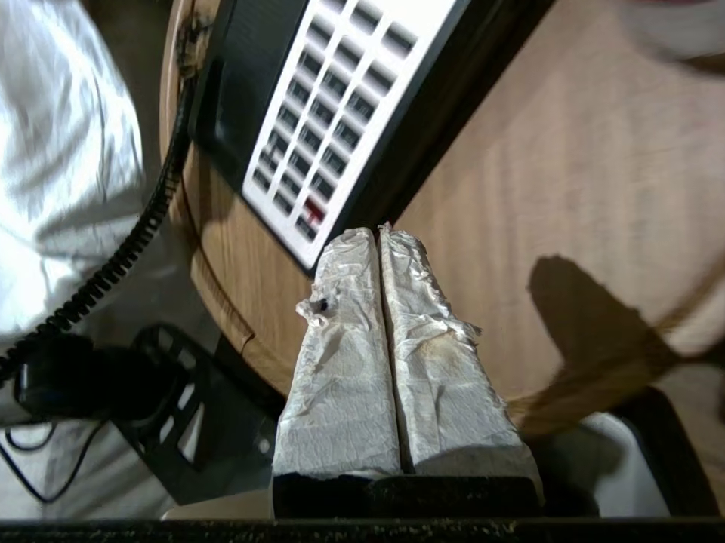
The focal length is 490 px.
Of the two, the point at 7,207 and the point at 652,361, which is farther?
the point at 7,207

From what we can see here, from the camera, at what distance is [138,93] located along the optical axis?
51.3 cm

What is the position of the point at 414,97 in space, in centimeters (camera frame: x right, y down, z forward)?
(2.1, -7.2, 20.3)

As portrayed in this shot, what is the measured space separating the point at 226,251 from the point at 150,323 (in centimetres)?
34.0

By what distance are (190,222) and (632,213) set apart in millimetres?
307

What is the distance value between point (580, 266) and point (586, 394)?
0.057m

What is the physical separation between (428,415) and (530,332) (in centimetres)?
17.6

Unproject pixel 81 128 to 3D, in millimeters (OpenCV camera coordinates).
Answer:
(-309, -157, 512)

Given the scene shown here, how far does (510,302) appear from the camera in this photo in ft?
0.802

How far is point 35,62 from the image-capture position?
0.467 meters

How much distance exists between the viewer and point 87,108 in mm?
505

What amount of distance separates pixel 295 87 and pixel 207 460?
0.435m

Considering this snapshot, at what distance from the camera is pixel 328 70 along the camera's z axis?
22.9 centimetres

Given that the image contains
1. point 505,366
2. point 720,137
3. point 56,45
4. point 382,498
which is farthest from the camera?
point 56,45

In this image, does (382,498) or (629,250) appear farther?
(629,250)

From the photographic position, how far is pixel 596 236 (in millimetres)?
220

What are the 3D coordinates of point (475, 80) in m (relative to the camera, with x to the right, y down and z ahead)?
(0.052, -0.089, 0.230)

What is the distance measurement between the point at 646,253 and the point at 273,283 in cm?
21.6

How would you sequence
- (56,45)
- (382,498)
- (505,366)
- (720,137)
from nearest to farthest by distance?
1. (382,498)
2. (720,137)
3. (505,366)
4. (56,45)

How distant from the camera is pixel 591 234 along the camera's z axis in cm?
22.1

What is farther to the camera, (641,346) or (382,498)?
(641,346)

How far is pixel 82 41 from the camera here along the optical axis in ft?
1.457

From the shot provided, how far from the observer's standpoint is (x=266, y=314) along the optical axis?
0.333 meters
